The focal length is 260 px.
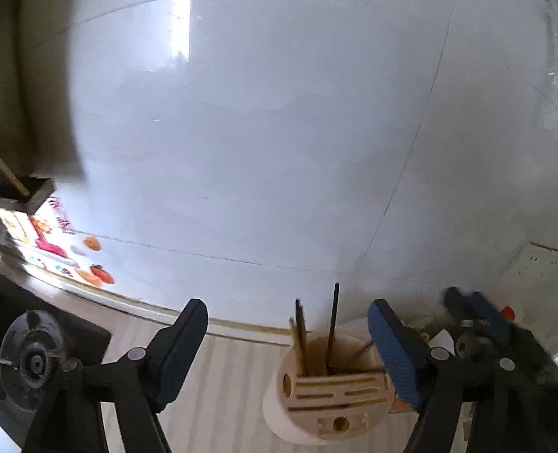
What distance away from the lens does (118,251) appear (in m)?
0.33

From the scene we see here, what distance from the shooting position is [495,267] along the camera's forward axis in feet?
0.93

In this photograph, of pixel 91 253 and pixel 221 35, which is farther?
pixel 91 253

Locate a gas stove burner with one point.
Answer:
(33, 363)

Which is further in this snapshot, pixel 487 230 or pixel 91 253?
pixel 91 253

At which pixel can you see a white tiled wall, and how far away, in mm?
(284,137), 203 mm

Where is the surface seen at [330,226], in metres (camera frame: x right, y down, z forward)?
(0.053, 0.000, 0.262)

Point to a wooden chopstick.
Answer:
(302,343)

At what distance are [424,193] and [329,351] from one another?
0.20 m

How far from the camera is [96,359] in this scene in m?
0.36

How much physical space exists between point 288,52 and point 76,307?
624 mm

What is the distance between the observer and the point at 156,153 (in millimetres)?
220

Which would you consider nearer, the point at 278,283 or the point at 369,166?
the point at 369,166

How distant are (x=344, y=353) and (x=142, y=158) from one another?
1.016 ft

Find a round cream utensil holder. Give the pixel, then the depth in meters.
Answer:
[317, 425], 0.195 meters

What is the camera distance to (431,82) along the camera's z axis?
0.15 m

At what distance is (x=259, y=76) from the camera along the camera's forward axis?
0.17 metres

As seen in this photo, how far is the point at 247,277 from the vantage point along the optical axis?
0.34m

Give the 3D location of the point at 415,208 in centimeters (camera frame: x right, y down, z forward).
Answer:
(13.9, -1.8, 23.8)

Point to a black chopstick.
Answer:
(332,325)

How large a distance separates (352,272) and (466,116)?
221 millimetres

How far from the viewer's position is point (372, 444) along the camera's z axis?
0.971ft
